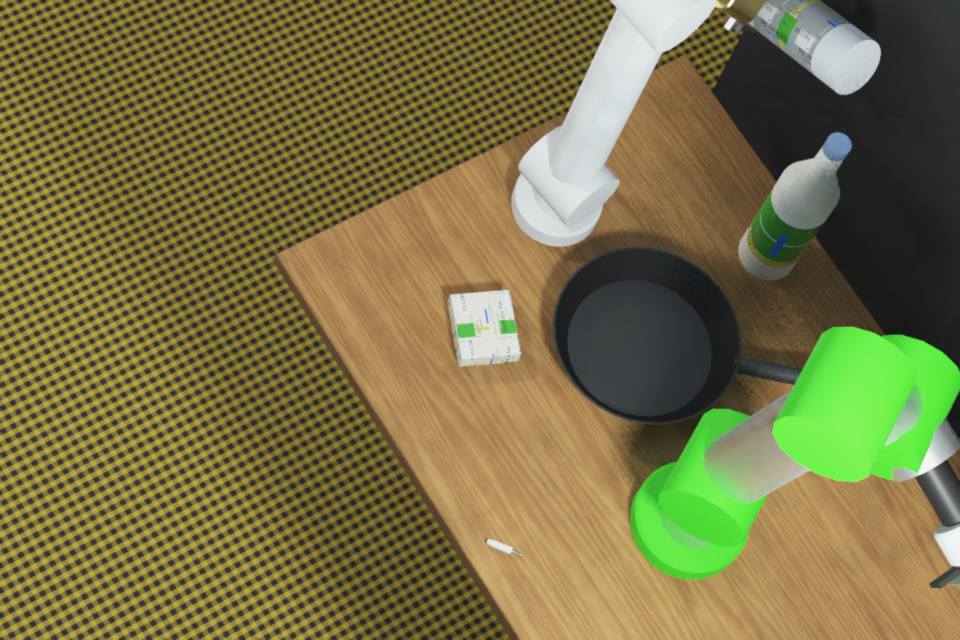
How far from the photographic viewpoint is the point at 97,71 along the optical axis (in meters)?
3.759

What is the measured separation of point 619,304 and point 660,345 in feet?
0.242

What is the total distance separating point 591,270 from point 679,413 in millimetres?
212

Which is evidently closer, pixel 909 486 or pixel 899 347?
pixel 899 347

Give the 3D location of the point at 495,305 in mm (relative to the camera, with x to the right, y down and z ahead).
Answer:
(19, -18, 2733)

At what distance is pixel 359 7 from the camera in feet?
12.786

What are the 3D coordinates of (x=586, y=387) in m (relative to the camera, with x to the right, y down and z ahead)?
(0.132, 0.084, 2.734)

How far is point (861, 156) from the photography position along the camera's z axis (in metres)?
2.932

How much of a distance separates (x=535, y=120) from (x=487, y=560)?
139.5cm

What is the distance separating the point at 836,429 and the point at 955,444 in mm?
263

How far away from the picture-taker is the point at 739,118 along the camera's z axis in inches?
124.65

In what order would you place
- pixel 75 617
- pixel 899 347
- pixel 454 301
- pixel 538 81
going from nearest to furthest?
pixel 899 347 < pixel 454 301 < pixel 75 617 < pixel 538 81

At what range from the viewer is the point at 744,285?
2.834 m

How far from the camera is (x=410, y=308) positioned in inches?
107.96

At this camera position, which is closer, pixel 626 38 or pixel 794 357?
pixel 626 38

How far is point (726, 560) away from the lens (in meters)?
2.639

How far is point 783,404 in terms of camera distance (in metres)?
2.308
